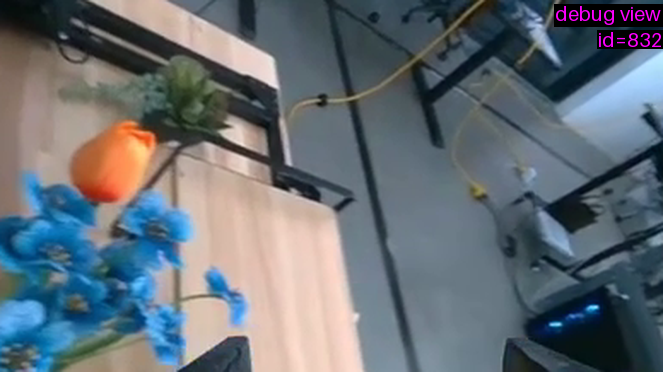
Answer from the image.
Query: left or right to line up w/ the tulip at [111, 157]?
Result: left
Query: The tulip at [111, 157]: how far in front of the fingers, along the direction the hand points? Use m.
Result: 0.174 metres
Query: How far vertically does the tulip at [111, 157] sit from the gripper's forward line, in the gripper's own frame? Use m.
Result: up 0.009 metres
